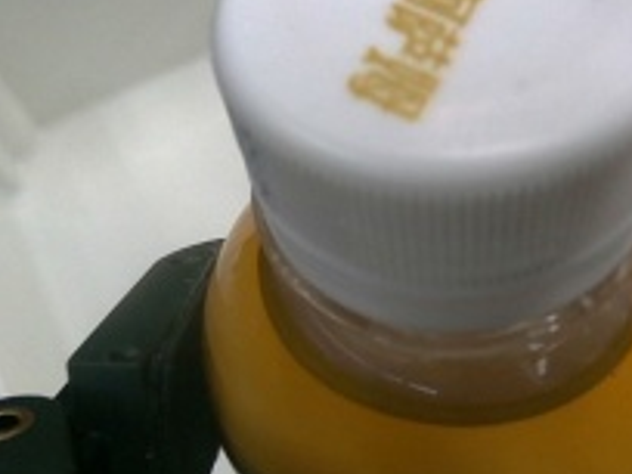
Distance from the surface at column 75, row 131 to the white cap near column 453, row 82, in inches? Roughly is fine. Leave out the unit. 12
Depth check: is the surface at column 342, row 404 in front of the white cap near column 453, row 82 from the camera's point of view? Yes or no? no
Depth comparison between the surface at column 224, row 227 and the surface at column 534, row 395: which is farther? surface at column 224, row 227
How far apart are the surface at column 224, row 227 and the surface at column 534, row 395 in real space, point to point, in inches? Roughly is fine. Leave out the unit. 9
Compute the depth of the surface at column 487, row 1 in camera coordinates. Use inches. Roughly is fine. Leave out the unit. 2
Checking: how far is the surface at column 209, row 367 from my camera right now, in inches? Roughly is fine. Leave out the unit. 3
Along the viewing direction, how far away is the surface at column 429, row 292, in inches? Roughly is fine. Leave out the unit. 2
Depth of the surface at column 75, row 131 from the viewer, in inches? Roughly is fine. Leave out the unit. 13
